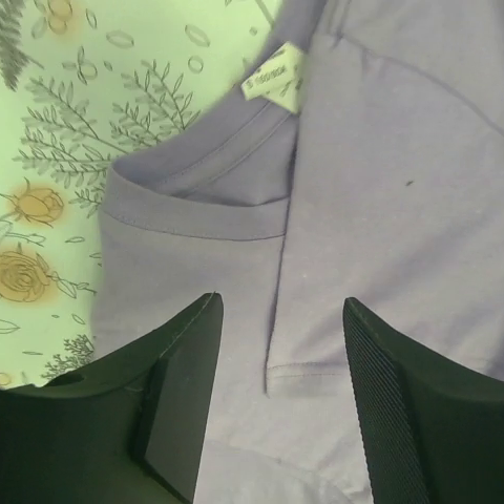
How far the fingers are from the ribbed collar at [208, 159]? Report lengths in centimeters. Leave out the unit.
8.5

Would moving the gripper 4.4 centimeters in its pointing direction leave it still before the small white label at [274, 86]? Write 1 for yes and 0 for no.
1

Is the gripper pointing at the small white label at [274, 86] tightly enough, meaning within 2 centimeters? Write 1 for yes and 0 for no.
0

